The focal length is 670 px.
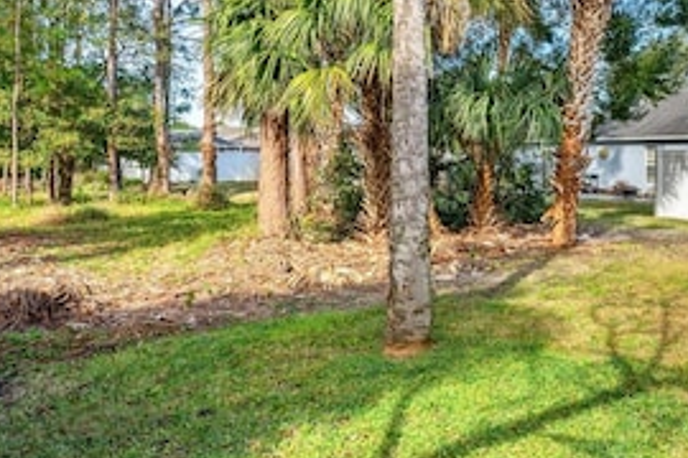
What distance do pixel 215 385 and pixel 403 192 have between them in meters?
1.87

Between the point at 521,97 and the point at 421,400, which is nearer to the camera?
the point at 421,400

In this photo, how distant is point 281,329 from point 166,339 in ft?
3.07

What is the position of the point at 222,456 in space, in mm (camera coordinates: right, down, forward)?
(-578, 1184, 3861)

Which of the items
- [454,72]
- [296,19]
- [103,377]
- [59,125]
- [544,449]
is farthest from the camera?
[59,125]

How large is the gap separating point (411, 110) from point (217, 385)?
236 centimetres

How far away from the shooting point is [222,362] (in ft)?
18.0

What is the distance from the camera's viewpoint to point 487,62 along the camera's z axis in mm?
10275

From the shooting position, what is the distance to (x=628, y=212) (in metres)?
17.3

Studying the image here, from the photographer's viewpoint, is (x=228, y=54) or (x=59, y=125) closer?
(x=228, y=54)

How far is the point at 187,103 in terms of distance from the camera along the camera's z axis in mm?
27823

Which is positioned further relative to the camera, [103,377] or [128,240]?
[128,240]

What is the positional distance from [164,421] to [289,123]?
568cm

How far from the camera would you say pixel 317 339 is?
5.90 metres

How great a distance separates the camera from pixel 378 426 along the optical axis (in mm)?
4030

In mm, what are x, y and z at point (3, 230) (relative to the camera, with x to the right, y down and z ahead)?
(-5804, -65, 13628)

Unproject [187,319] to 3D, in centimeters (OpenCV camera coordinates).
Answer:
(-141, 84, 705)

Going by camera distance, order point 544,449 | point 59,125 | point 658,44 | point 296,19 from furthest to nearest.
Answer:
point 59,125 → point 658,44 → point 296,19 → point 544,449

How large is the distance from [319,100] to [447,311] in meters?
3.41

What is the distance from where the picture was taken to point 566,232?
33.6 feet

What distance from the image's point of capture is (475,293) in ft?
24.3

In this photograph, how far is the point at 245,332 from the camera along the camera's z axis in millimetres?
6330

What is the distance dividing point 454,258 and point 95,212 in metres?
9.14
